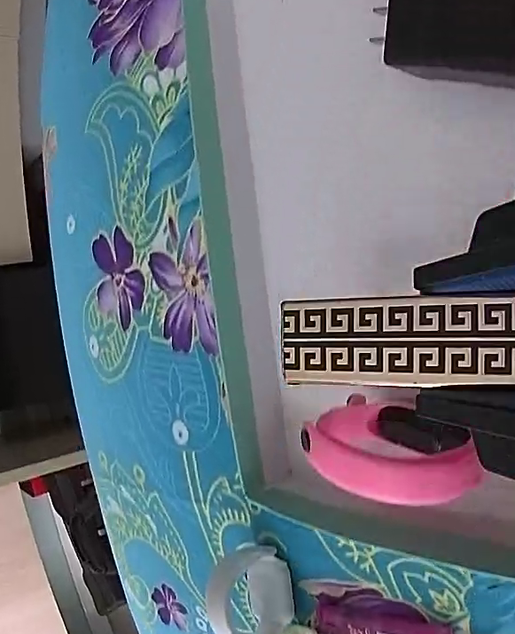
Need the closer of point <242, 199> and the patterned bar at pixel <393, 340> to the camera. the patterned bar at pixel <393, 340>
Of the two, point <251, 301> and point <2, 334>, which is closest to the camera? point <251, 301>
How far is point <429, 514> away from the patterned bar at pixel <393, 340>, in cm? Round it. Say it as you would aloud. twelve centimetres
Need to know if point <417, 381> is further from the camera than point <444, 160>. nope
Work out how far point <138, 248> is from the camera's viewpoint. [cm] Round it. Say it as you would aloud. thirty-three centimetres
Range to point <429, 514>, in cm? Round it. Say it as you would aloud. twenty centimetres
